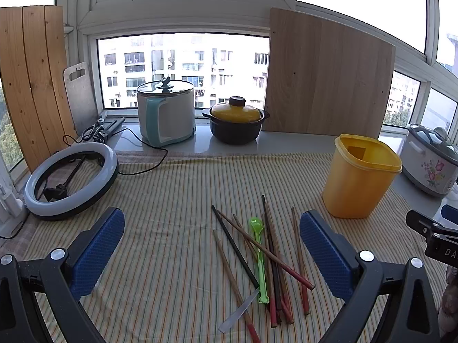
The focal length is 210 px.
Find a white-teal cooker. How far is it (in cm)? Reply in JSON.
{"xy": [166, 115], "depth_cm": 53.4}
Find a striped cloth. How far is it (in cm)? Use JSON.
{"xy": [168, 208], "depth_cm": 38.4}
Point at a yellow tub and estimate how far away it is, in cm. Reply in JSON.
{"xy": [359, 178], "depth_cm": 29.7}
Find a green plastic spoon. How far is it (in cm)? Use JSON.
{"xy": [257, 253], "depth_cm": 29.3}
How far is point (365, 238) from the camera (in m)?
0.31
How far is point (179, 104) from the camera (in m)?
0.55
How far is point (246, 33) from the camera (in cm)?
61.8
